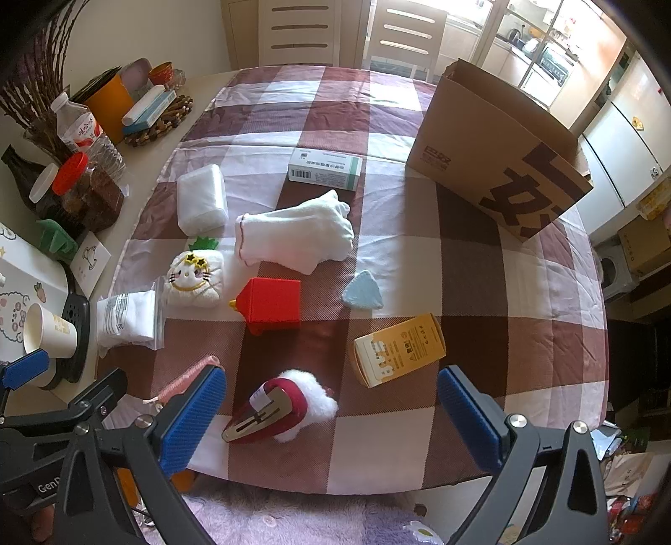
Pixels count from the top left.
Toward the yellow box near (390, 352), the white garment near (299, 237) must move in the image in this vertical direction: down.
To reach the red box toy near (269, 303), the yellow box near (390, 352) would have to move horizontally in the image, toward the left.
